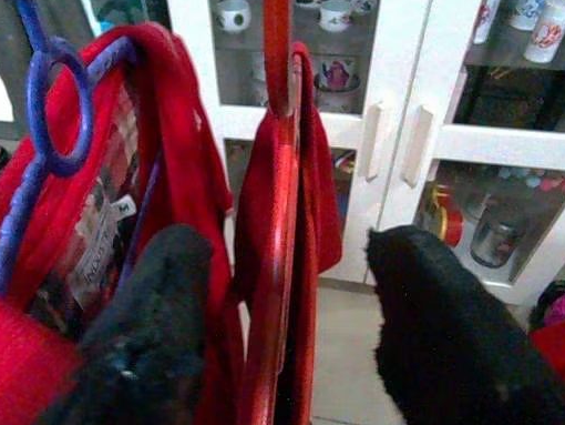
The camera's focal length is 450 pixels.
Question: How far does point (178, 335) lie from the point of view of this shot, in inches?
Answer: Approximately 2.7 in.

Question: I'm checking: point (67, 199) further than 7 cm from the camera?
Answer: Yes.

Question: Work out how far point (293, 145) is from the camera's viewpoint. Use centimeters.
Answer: Approximately 13.6 cm.

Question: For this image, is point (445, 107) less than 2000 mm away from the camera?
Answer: Yes.

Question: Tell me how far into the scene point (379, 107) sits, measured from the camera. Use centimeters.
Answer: Approximately 70.0 cm.

